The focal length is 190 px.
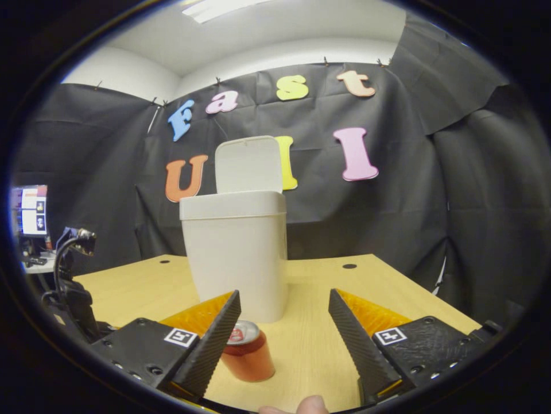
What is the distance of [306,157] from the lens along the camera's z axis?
834 millimetres

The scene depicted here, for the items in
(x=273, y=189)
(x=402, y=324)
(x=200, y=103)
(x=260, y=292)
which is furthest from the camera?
(x=200, y=103)

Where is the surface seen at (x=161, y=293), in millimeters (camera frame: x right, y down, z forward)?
(-365, 301, 430)

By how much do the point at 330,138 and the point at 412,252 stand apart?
74.7 cm

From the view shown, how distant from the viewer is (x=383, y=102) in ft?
2.255

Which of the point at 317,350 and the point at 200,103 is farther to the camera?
the point at 200,103

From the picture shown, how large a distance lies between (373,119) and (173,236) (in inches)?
52.07

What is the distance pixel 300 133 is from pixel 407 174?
0.575 m

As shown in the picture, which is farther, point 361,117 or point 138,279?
point 361,117

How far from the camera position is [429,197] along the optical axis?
0.628 m

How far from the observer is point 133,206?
1001mm

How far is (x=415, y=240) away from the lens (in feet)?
2.161

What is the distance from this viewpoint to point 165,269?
0.666 m

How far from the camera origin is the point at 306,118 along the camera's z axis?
0.857m

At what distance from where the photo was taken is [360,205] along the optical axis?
744 millimetres

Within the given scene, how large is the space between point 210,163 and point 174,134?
479 mm

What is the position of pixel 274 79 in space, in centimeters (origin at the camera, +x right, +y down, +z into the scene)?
(-2.7, -96.0, 93.4)

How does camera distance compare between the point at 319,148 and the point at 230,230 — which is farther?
the point at 319,148

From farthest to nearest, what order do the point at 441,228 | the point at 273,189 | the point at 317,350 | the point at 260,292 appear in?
the point at 441,228, the point at 273,189, the point at 260,292, the point at 317,350

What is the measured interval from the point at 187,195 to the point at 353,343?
1073 mm

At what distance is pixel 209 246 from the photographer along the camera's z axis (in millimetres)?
315

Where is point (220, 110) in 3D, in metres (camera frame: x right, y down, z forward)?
(-0.363, -0.708, 0.996)

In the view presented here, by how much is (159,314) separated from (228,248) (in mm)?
299
